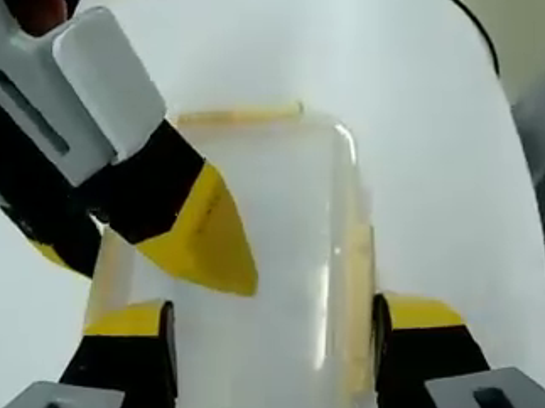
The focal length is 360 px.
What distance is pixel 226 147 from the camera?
0.820ft

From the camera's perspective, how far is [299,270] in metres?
0.203

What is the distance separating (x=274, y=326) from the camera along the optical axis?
0.634 feet

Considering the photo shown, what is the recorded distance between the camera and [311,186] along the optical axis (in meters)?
0.223

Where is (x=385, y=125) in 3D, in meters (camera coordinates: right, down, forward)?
(0.076, -0.050, 0.226)

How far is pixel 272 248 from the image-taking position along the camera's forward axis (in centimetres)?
21.3

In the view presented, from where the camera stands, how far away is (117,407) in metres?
0.057

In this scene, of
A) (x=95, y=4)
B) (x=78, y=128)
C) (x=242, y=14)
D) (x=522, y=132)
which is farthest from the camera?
(x=95, y=4)

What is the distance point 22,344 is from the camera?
0.222 meters

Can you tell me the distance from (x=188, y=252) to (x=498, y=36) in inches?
63.91

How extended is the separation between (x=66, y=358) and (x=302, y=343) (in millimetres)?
168

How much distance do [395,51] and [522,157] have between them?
128mm

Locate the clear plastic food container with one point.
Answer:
(259,236)

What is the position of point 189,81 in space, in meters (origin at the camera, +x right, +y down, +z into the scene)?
(-0.072, -0.104, 0.290)

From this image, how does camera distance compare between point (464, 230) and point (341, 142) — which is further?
point (341, 142)

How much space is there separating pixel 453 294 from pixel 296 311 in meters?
0.087

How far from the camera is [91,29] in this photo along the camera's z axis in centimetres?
6.1

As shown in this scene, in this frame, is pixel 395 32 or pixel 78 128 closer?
pixel 78 128
